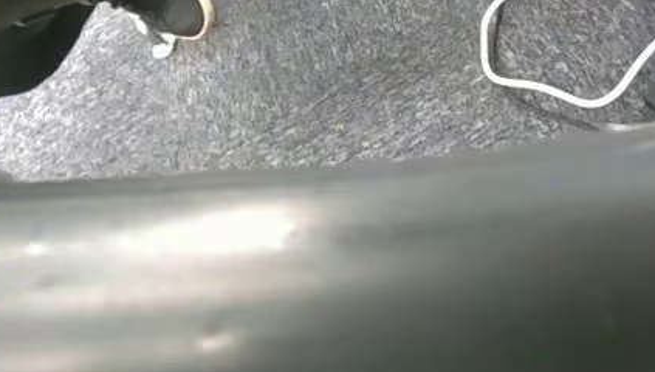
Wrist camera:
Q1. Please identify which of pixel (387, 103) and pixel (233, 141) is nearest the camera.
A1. pixel (387, 103)

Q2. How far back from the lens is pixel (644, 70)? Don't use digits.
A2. fifty-seven centimetres

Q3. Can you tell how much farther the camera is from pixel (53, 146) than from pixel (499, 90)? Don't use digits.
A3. forty-one centimetres

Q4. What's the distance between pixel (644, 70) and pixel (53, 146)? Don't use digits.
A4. eighty-seven centimetres

